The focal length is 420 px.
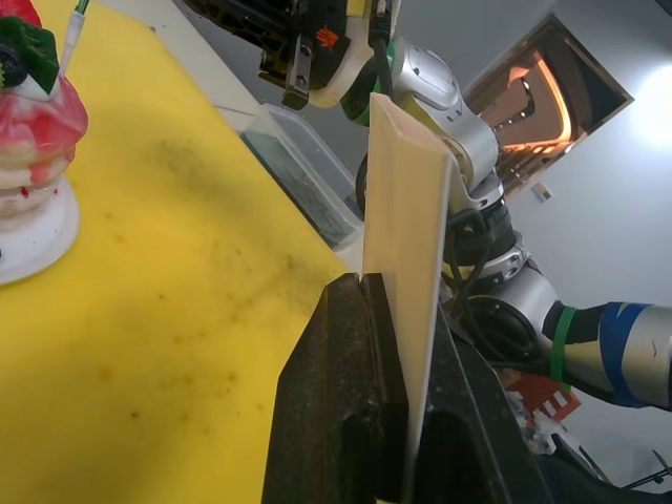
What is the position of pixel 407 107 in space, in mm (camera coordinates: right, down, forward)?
(49, -96, 272)

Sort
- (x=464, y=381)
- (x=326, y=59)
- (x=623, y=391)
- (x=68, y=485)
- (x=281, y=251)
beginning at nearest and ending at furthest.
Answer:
1. (x=464, y=381)
2. (x=68, y=485)
3. (x=326, y=59)
4. (x=623, y=391)
5. (x=281, y=251)

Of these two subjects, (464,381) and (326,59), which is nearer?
(464,381)

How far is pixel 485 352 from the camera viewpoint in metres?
0.328

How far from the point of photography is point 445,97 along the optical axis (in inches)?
10.95

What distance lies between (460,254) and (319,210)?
0.208 m

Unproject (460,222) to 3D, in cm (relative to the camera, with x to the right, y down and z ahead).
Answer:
(9.2, -2.3, 30.3)

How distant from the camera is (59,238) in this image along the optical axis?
0.200 metres

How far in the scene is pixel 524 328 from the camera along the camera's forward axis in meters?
0.314

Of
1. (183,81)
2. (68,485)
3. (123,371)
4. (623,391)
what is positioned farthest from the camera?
(183,81)

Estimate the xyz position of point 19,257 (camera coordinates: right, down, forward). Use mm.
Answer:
(-136, 2, 178)

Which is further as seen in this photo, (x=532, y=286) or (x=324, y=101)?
(x=532, y=286)

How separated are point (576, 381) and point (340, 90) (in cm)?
27.2

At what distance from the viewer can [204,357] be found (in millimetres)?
231

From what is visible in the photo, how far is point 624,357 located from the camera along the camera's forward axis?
0.916ft

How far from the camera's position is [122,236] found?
0.803ft

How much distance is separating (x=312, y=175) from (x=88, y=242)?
0.290m

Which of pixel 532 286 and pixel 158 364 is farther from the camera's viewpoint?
pixel 532 286

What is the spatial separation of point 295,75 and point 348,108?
3.27 inches

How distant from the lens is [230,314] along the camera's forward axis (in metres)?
0.272

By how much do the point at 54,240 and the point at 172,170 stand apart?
0.149 meters

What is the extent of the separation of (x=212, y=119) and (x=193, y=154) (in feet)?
0.352

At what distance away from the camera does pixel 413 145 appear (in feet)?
0.204
